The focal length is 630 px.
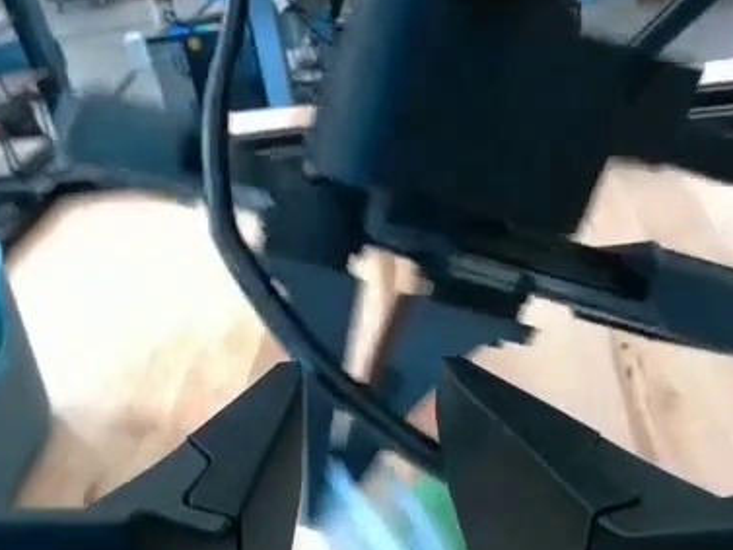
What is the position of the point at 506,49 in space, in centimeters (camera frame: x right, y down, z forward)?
(2.2, -3.6, 10.4)

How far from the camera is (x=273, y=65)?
2142 millimetres

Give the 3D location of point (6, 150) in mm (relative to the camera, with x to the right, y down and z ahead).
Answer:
(-964, -334, 1598)

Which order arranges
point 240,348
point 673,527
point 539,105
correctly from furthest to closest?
1. point 240,348
2. point 539,105
3. point 673,527

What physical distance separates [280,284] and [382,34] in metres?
0.070

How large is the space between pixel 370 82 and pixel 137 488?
0.249 ft

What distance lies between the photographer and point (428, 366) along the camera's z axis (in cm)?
16.4

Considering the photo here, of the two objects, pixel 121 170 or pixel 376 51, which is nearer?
pixel 376 51

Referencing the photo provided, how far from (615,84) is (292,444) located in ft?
0.253

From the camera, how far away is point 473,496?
8.9 cm

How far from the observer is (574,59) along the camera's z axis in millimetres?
105

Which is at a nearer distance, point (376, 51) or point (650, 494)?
point (650, 494)

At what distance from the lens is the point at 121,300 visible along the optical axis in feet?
1.577

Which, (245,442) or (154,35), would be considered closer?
(245,442)

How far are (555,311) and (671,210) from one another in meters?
0.148

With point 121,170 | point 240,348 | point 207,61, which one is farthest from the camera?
point 207,61

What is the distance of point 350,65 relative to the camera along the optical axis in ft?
0.367

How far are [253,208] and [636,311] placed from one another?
0.100 meters

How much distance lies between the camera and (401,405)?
168 mm

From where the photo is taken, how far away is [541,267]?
0.165m

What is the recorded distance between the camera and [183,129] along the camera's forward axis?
153 mm

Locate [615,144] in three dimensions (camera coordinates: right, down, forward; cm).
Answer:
(4.2, -2.2, 11.1)

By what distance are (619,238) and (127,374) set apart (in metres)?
0.356
